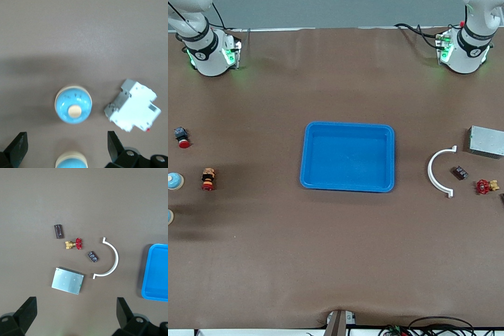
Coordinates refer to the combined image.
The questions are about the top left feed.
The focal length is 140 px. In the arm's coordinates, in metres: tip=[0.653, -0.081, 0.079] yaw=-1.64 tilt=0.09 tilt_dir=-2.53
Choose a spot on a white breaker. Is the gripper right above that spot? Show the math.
White breaker: pixel (131, 110)
Where the gripper would land: (67, 117)
Error right in the image ≈ 0.102 m
Error up in the image ≈ 0.007 m
Image right, in the arm's axes = (cos(yaw), sin(yaw)) = (cos(-1.64), sin(-1.64)) = (-0.069, -0.998)
Image up, in the arm's axes = (-sin(yaw), cos(yaw)) = (0.998, -0.069)
Move = error right × image right + error up × image up = 0.102 × (-0.069, -0.998) + 0.007 × (0.998, -0.069) = (0.000, -0.102) m
Goal = tip + move = (0.653, -0.081) + (0.000, -0.102) = (0.653, -0.183) m
Length of the move = √(0.000² + (-0.102)²) = 0.102 m
Lined up (within 0.02 m)? 0.102 ≥ 0.02, so no
